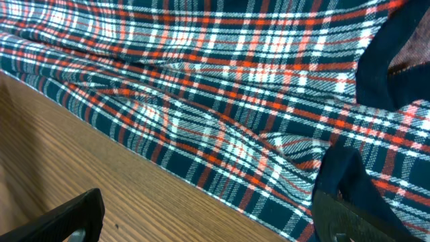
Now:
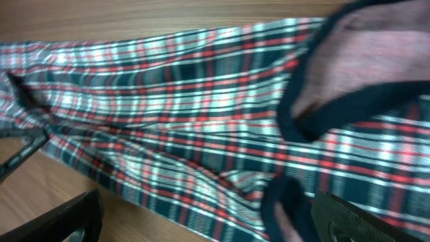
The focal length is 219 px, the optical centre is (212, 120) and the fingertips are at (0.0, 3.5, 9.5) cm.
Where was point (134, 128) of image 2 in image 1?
[148, 64]
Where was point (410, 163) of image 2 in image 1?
out of view
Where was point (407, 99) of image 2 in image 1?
out of view
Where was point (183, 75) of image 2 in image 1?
[225, 5]
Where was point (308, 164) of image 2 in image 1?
[372, 137]
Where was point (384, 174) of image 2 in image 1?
out of view
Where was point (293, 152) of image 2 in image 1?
[356, 120]
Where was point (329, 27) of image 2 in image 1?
out of view
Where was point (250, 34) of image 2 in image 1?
out of view
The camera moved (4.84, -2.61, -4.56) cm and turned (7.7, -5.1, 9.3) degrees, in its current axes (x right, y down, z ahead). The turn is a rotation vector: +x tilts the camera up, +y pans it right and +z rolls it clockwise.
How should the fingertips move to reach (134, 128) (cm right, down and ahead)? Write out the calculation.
Same point in image 1: (148, 64)
Lens distortion: small
With the camera's turn undone = (148, 64) rotated by (-7.7, 5.1, -9.3) degrees = (164, 104)
Parallax in x = 164 - 134 = 30 px
Pixels from centre = 164 - 212 = -48 px
Depth = (focal length × move right - pixels from centre × move ahead) / parallax = (219 × 4.84 - (-48) × (-4.56)) / 30 = (1059.96 - 218.88) / 30 = 841.08 / 30 = 28.0 cm
Right of the camera = (x - centre x) × depth / focal length = (134 - 212) × 28.0 / 219 = -10.0 cm
Down from the camera = (y - centre y) × depth / focal length = (128 - 120) × 28.0 / 219 = 1.0 cm
From the fingertips = (right, down, depth) - fingertips = (-10.0, 1.0, 28.0) - (0.0, 3.5, 9.5) = (-10.0, -2.5, 18.5) cm
Is that point where the fingertips would close? no
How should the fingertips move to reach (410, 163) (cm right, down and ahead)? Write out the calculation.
Same point in image 1: out of view, so can't triangulate
Depth ≈ 15.4 cm
Right of the camera ≈ 14.1 cm
Down from the camera ≈ 3.1 cm
From the fingertips = (right, down, depth) - fingertips = (14.1, 3.1, 15.4) - (0.0, 3.5, 9.5) = (14.1, -0.4, 5.9) cm
Is that point where the fingertips would close? no
